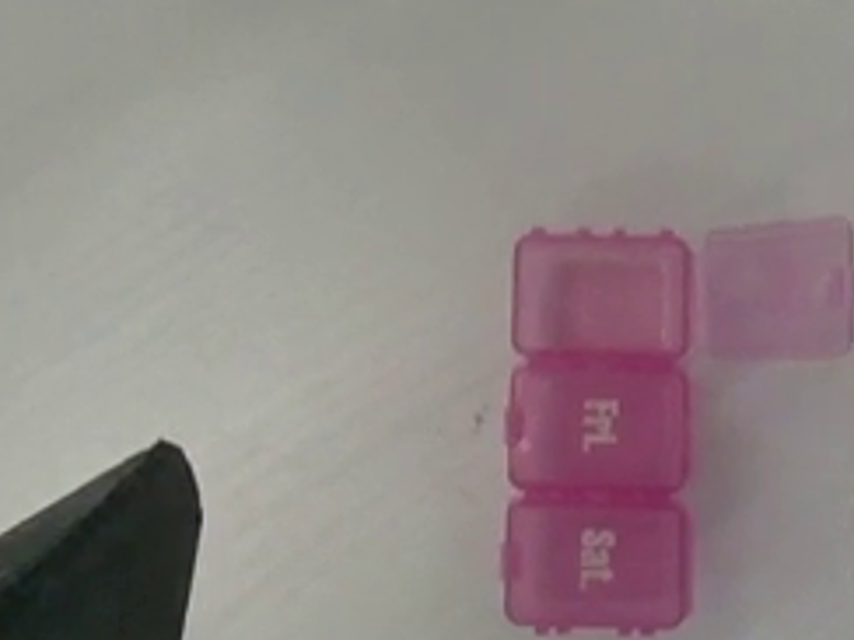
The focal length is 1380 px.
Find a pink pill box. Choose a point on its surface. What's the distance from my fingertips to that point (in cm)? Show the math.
Where the fingertips would meet: at (532, 484), depth ≈ 14.9 cm
Pink pill box: at (610, 306), depth ≈ 29.9 cm
Ahead = object depth − fingertip depth = 29.9 − 14.9 = 15.0 cm
Right of the fingertips ≈ 1.3 cm
Down from the fingertips ≈ -1.9 cm
Distance = √(ahead² + right² + down²) = √(15.0² + 1.3² + (-1.9)²) = 15.2 cm
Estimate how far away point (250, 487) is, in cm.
31.3
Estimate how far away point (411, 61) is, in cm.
32.5
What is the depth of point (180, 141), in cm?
32.2
